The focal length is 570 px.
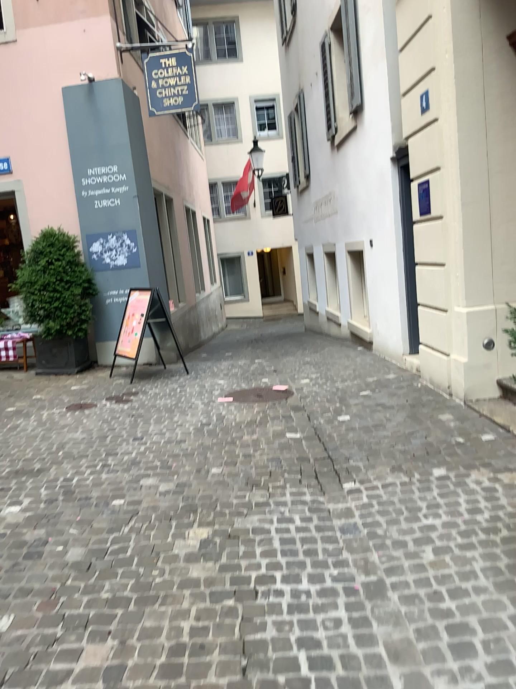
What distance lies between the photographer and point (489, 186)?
4.29 meters

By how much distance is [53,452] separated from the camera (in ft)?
14.1

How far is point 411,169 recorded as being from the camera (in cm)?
491

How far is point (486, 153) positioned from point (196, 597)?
3.64 metres

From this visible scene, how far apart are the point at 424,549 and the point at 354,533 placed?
366 mm

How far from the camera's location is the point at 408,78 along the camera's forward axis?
4762 millimetres

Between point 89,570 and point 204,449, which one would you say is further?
point 204,449

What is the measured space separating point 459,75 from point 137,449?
364 centimetres

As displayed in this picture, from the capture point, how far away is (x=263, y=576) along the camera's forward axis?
258 cm

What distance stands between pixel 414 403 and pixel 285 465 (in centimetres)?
152

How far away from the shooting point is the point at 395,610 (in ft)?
7.54

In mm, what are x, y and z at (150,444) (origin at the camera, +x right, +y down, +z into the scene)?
(-818, 823, 4406)

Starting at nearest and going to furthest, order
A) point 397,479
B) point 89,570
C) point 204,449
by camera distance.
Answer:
point 89,570 → point 397,479 → point 204,449

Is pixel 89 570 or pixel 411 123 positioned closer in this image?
pixel 89 570

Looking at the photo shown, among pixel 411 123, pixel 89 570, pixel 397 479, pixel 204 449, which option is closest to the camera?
pixel 89 570

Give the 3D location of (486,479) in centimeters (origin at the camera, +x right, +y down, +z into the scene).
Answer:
(132, 82, 330)

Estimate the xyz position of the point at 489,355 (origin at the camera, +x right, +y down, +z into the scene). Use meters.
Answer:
(1.80, 0.14, 4.43)

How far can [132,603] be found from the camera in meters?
2.43

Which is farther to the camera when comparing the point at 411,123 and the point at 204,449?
the point at 411,123

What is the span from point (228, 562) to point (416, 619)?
2.92ft

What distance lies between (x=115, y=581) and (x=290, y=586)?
792 millimetres

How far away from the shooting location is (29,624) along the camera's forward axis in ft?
7.66

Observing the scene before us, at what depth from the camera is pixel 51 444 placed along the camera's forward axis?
4.50 meters
